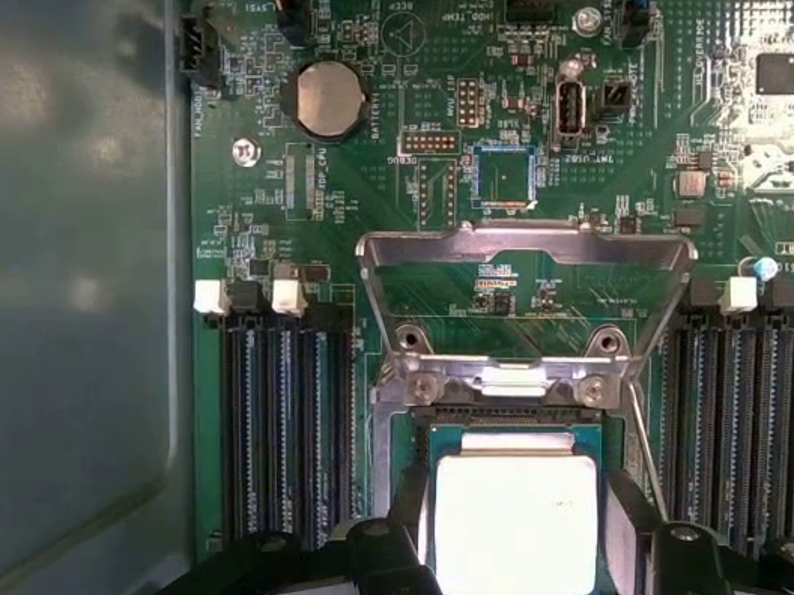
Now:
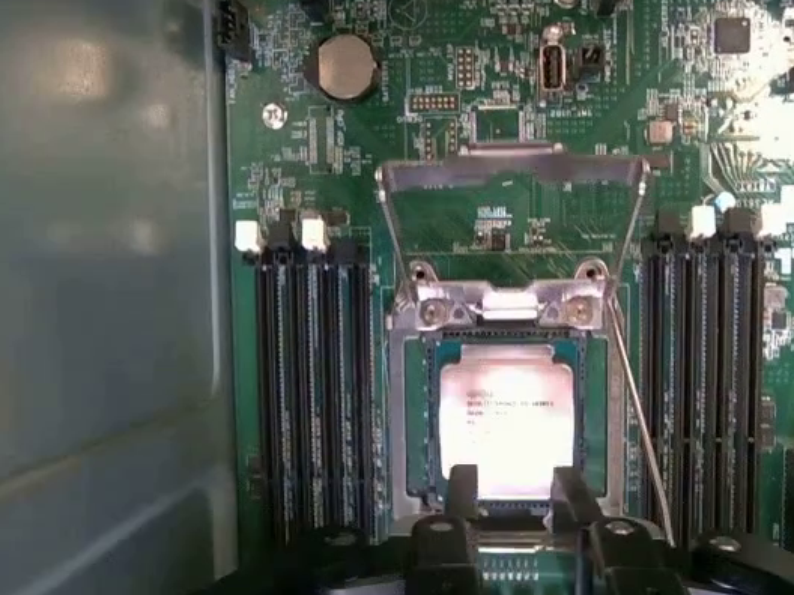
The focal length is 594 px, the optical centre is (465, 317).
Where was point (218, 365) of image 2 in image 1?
[175, 440]
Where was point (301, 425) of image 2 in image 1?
[270, 508]
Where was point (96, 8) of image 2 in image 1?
[13, 33]
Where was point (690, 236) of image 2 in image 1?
[727, 310]
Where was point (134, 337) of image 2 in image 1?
[61, 430]
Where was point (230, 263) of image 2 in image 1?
[192, 318]
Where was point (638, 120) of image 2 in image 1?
[666, 169]
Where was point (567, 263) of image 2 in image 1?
[580, 331]
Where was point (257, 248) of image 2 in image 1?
[221, 310]
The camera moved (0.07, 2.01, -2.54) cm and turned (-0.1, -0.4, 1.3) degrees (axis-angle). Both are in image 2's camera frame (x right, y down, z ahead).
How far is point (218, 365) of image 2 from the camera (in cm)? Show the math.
Match in image 1: (175, 440)
Lens distortion: small
Corrected for the turn = (175, 440) rotated by (0.1, 0.4, -1.3) degrees = (183, 445)
Shift in y = 445 − 365 = 80 px
Pixels from centre = 445 − 317 = 128 px
Depth = (focal length × move down − pixels from centre × move ahead) / shift = (594 × 2.01 − 128 × (-2.54)) / 80 = (1193.94 − (-325.12)) / 80 = 1519.06 / 80 = 19.0 cm
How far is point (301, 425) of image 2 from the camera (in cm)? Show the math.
Match in image 1: (270, 508)
Lens distortion: small
Corrected for the turn = (270, 508) rotated by (0.1, 0.4, -1.3) degrees = (279, 511)
Shift in y = 511 − 425 = 86 px
Pixels from centre = 511 − 317 = 194 px
Depth = (focal length × move down − pixels from centre × move ahead) / shift = (594 × 2.01 − 194 × (-2.54)) / 86 = (1193.94 − (-492.76)) / 86 = 1686.7 / 86 = 19.6 cm
